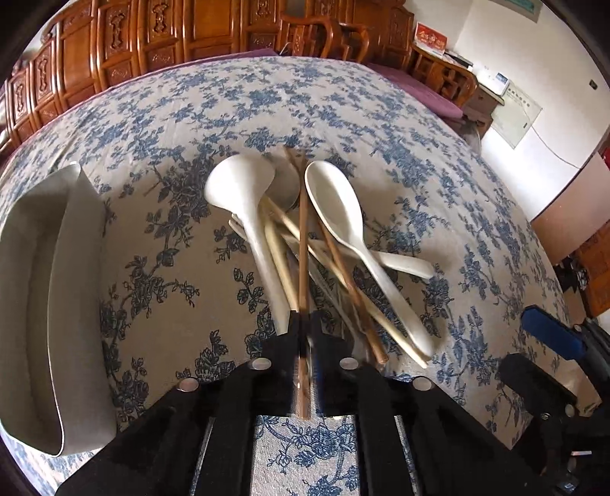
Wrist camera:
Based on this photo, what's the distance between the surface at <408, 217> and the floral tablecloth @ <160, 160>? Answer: 247 millimeters
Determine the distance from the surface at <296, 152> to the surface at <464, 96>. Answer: 1242 millimeters
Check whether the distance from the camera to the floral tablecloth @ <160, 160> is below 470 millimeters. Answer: yep
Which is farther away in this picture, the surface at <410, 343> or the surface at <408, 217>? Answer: the surface at <408, 217>
